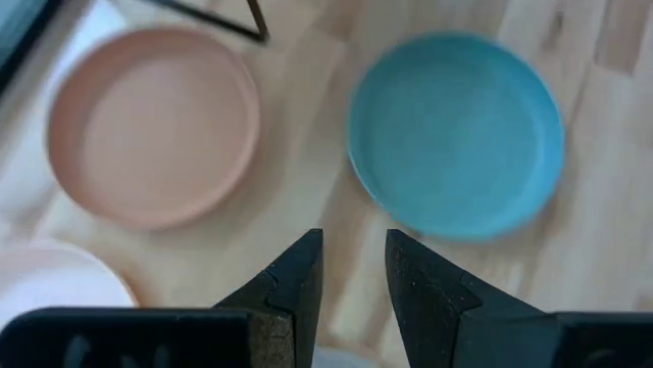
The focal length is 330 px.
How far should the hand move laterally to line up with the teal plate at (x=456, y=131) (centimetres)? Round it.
11 centimetres right

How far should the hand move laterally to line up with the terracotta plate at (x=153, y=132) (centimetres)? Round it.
17 centimetres left

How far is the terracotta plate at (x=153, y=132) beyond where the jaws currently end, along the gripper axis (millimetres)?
203 millimetres

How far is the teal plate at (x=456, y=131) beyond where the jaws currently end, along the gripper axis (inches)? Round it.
8 inches

